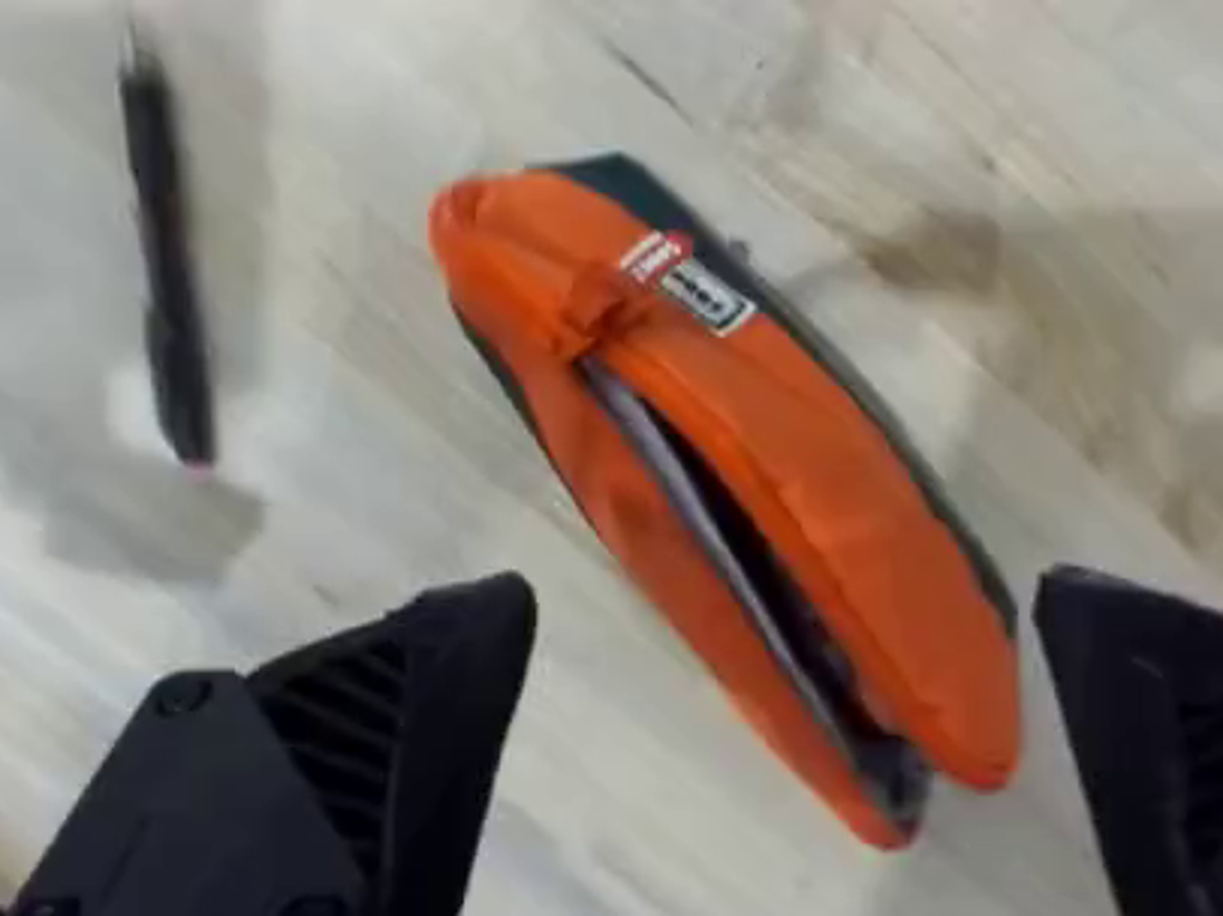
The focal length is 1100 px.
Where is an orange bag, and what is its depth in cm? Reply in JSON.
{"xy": [748, 480], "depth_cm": 27.2}
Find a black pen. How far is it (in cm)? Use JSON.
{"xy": [173, 317], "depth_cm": 36.9}
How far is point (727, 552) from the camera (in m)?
0.281
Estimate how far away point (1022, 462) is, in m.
0.361
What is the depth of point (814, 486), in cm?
28.2
